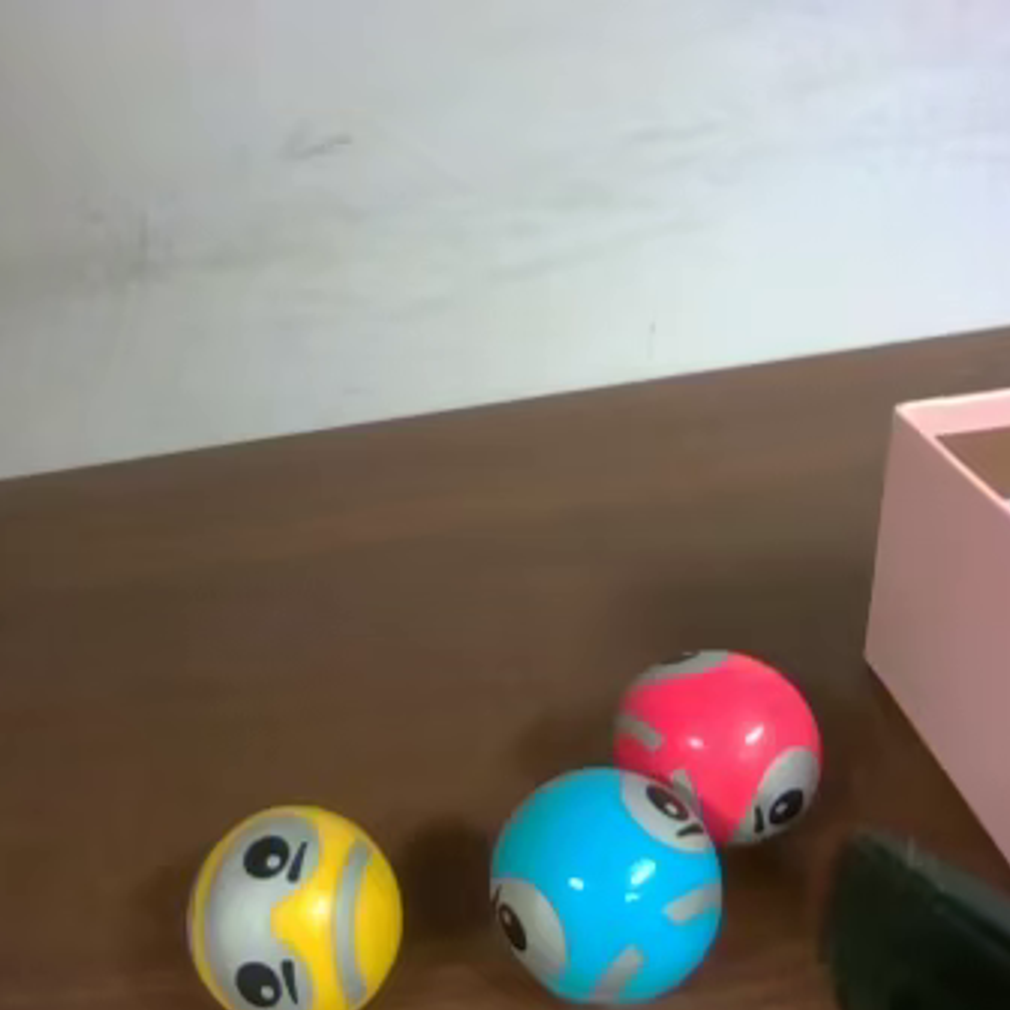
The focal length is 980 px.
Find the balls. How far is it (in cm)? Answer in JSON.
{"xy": [353, 963], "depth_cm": 24.8}
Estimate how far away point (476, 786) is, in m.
0.337
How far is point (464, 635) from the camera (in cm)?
41.5
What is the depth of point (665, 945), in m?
0.237
